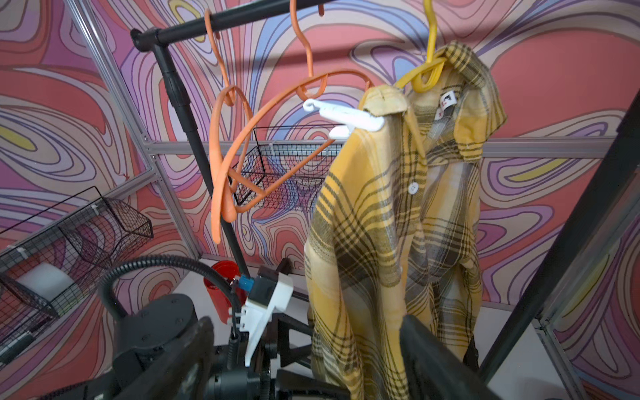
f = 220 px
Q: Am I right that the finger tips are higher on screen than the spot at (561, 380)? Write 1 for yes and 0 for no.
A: 1
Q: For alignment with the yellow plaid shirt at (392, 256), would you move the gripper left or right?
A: right
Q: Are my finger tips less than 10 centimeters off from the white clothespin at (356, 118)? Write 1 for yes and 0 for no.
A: 0
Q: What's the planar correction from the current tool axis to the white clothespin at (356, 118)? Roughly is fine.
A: right 4 centimeters, up 6 centimeters
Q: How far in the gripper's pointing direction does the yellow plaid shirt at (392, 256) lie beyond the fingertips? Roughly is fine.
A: 10 centimeters
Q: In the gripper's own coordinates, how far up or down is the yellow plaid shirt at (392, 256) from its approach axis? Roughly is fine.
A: down 5 centimeters
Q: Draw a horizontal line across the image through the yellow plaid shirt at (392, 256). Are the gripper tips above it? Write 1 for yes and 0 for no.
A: 0
